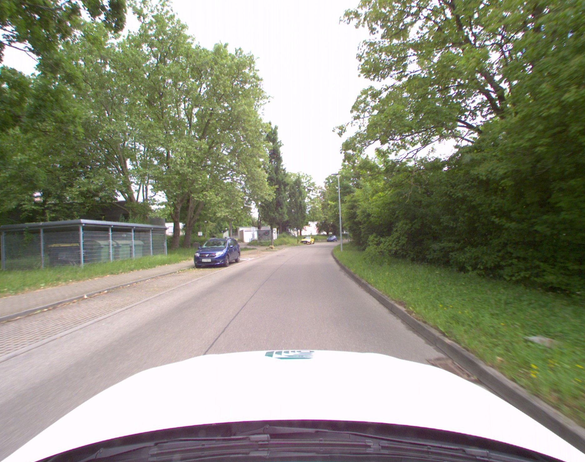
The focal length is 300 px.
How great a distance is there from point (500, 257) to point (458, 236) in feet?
7.45

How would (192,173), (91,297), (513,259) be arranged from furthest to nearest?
(192,173)
(91,297)
(513,259)

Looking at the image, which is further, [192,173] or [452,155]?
[192,173]

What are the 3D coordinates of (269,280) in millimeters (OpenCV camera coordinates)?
(-849, 1755, 10742)

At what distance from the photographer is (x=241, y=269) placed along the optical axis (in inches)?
580

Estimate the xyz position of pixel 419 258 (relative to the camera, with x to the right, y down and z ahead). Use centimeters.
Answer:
(566, 122, 1363)

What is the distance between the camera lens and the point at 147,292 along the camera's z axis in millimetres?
8689

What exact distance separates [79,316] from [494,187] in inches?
392

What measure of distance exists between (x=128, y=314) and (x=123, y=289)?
3.77 metres

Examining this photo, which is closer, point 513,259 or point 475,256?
point 513,259

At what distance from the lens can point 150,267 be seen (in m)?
15.4

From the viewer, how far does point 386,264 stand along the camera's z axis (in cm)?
1187

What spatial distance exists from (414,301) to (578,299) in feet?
9.22

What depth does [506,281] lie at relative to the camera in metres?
7.43

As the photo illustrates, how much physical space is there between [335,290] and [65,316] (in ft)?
21.4

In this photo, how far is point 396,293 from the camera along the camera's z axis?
6785mm

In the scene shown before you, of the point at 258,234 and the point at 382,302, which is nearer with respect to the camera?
the point at 382,302

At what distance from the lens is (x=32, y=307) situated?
6.82 m

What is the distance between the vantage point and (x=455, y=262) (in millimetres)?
9866

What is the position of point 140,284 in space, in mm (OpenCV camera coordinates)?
(-5275, 1847, 10357)

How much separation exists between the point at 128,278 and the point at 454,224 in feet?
38.0

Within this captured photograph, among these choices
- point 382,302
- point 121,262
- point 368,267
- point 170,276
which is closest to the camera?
point 382,302

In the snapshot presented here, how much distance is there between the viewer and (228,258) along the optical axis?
16.1 m
